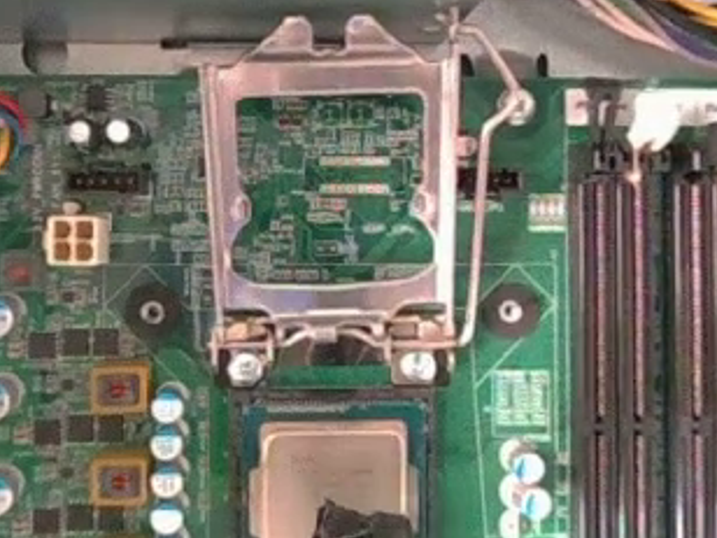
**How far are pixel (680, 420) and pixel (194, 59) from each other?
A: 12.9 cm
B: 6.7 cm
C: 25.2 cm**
A

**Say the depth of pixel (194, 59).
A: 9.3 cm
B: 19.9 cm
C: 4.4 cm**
B

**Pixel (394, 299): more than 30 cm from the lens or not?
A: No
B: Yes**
A

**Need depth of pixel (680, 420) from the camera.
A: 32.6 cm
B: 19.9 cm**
B

